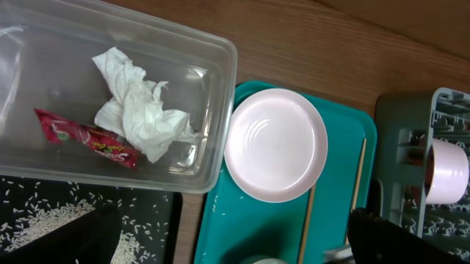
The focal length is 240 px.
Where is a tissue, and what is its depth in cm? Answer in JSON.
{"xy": [133, 116], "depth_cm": 30.1}
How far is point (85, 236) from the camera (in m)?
0.073
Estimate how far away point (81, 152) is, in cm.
32.2
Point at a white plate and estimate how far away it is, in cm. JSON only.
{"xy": [276, 149], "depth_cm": 40.8}
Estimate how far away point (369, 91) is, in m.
0.472
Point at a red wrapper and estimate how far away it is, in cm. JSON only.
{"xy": [61, 129], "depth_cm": 30.1}
